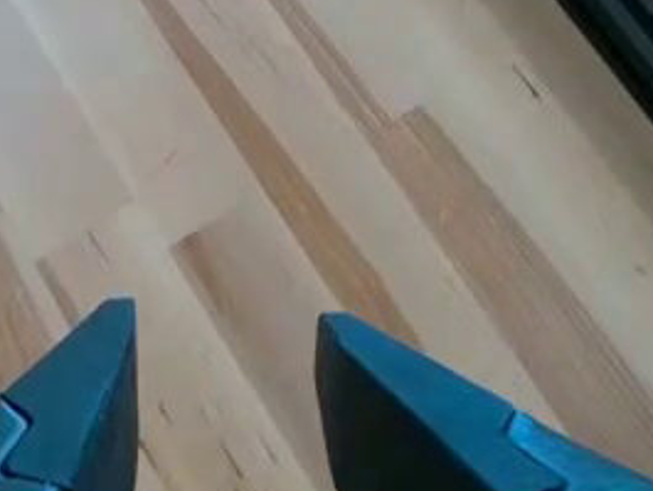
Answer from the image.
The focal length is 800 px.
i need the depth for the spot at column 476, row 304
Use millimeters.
317mm
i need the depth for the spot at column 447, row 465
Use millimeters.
73mm
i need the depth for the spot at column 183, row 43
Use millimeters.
314mm
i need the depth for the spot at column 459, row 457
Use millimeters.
71mm
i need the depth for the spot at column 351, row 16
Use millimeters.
326mm
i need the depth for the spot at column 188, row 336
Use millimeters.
299mm
